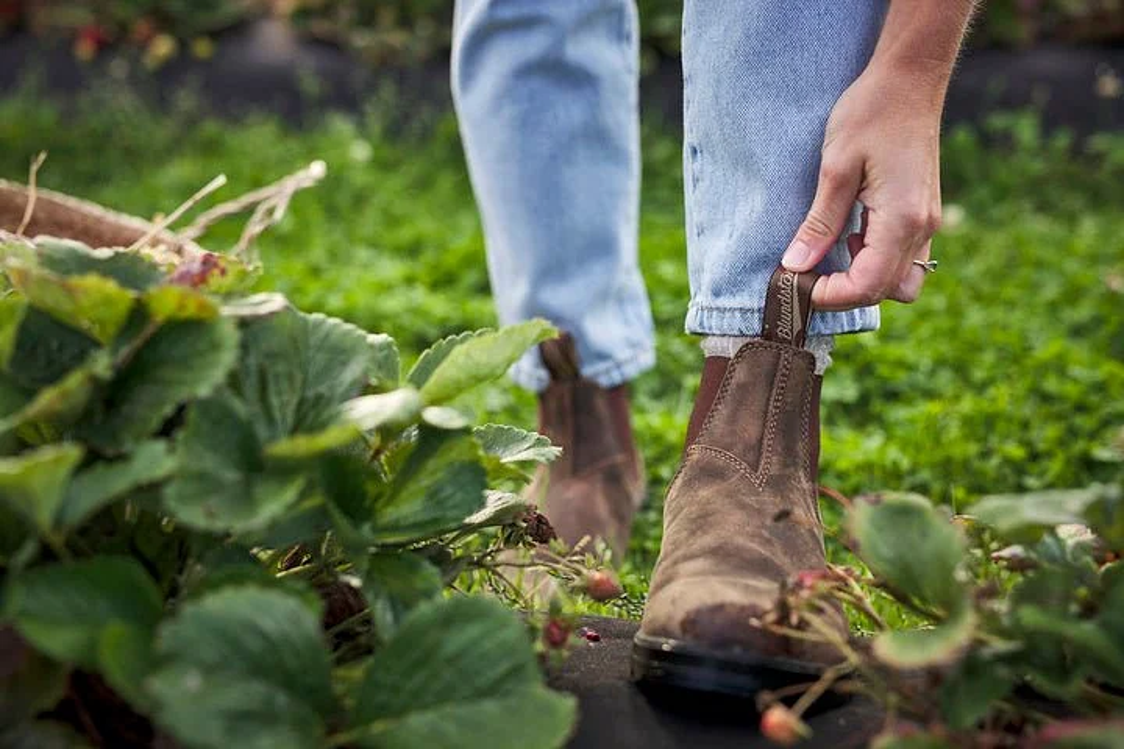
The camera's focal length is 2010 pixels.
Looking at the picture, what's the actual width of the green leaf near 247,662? about 6.6 cm
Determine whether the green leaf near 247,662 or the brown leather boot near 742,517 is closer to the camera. the green leaf
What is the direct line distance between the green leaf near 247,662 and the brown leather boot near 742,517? about 31.6 cm
